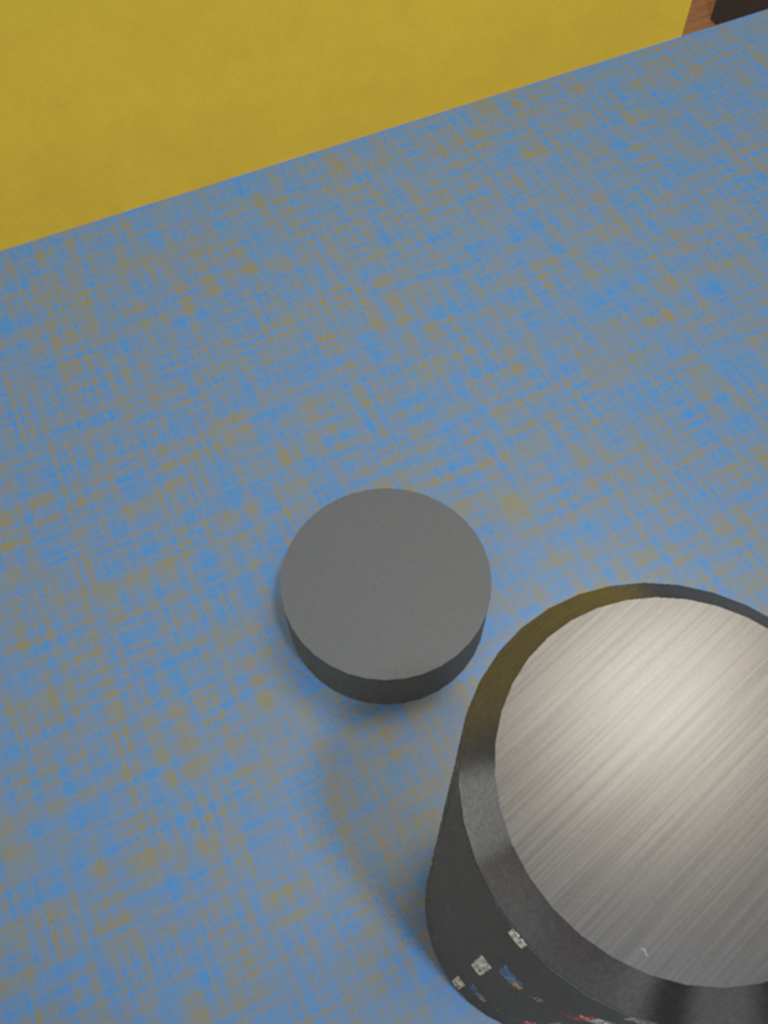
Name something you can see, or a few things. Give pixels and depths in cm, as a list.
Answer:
- can (612, 817): 10.6 cm

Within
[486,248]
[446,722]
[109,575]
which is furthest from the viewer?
[486,248]

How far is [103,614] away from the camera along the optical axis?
26.4 centimetres

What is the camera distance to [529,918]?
0.10 metres

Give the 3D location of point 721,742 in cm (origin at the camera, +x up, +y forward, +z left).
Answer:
(-2.8, 11.0, -4.0)

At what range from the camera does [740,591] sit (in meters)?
0.27

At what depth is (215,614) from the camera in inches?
10.39

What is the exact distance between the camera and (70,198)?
17.51 inches

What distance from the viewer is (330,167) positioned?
0.35m

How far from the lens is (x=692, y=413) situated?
29.7cm

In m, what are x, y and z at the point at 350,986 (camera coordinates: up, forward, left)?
(-0.112, 0.217, 0.008)

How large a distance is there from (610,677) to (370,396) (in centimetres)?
19.9

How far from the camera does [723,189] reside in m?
0.35

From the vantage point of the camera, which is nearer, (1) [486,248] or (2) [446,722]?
(2) [446,722]

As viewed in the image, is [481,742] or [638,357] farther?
[638,357]

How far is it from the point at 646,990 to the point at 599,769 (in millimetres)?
23

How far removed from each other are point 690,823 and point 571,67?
1.650 feet

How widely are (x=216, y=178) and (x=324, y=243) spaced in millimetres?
167
